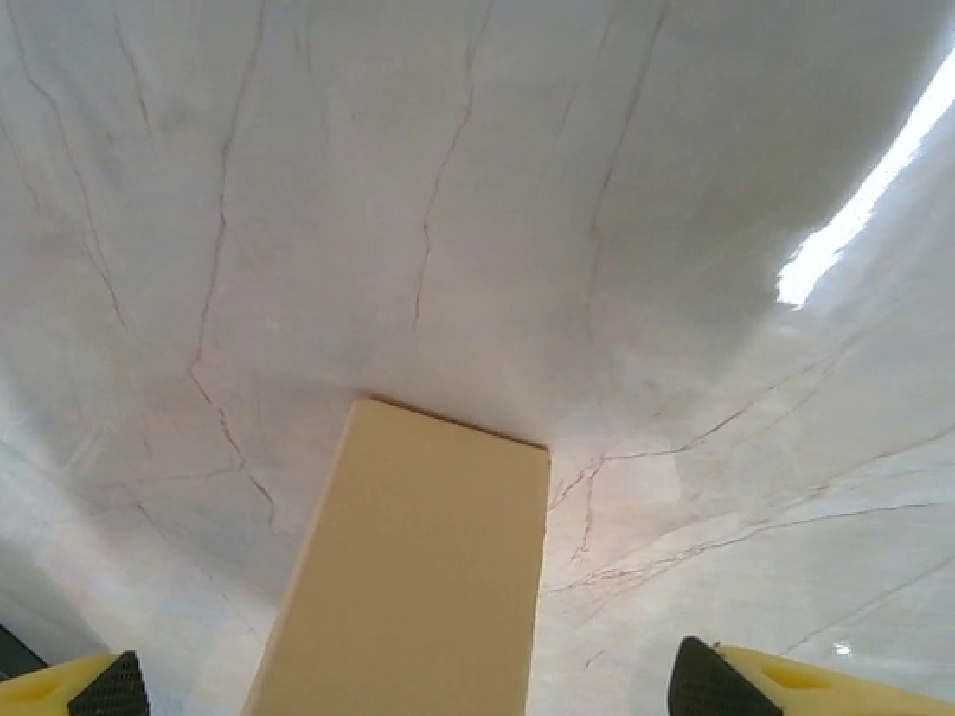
Robot, how far are your fingertips from the paper box @ (403, 640)?
1.4 cm
